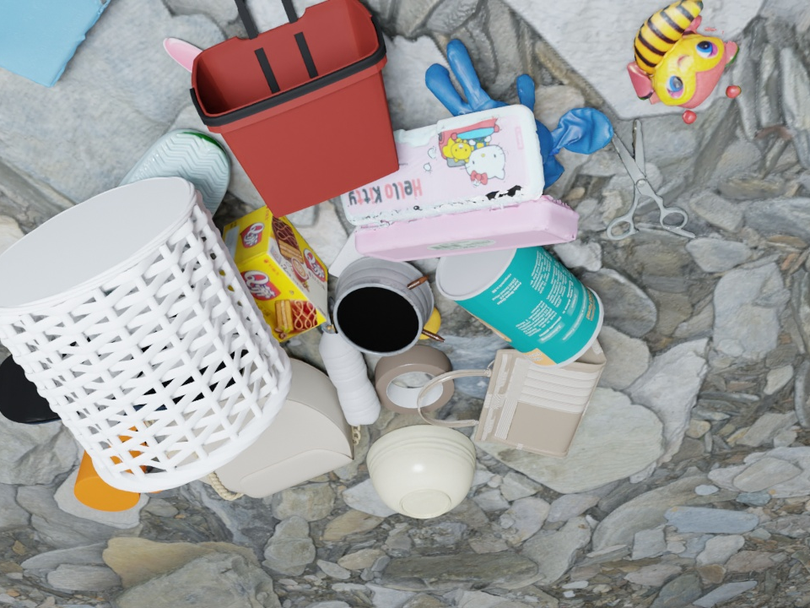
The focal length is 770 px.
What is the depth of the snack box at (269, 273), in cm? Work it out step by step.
Endpoints: (253, 211), (313, 328)
Physical size ≈ 12.9 cm
Size in the image = √((313 − 253)² + (328 − 211)²) = 131 px
Depth = focal length × physical size / size in the image = 770 × 12.9 / 131 = 75.8 cm
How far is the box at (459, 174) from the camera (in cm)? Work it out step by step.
Endpoints: (345, 246), (578, 219)
Physical size ≈ 20.4 cm
Size in the image = √((578 − 345)² + (246 − 219)²) = 235 px
Depth = focal length × physical size / size in the image = 770 × 20.4 / 235 = 66.8 cm
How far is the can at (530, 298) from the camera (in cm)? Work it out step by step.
Endpoints: (441, 257), (577, 359)
Physical size ≈ 17.1 cm
Size in the image = √((577 − 441)² + (359 − 257)²) = 170 px
Depth = focal length × physical size / size in the image = 770 × 17.1 / 170 = 77.5 cm
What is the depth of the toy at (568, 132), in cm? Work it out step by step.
Endpoints: (450, 41), (592, 153)
Physical size ≈ 15.5 cm
Size in the image = √((592 − 450)² + (153 − 41)²) = 181 px
Depth = focal length × physical size / size in the image = 770 × 15.5 / 181 = 65.9 cm
